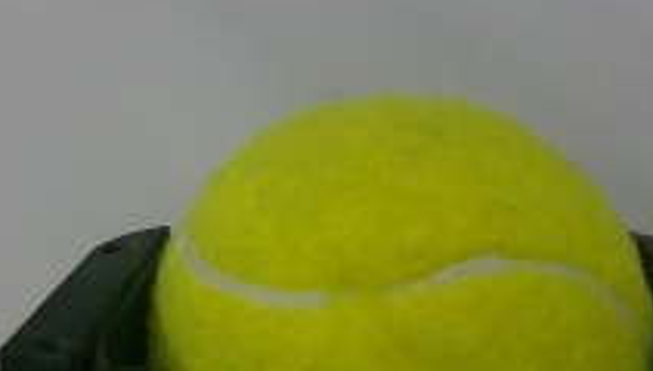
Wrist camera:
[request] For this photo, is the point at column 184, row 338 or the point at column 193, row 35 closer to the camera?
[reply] The point at column 184, row 338.
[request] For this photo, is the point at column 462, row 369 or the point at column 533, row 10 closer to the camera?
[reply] The point at column 462, row 369.
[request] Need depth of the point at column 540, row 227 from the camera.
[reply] 6.9cm.
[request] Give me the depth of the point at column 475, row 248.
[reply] 6.7cm.
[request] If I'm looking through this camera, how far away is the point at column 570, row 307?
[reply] 6.9cm.
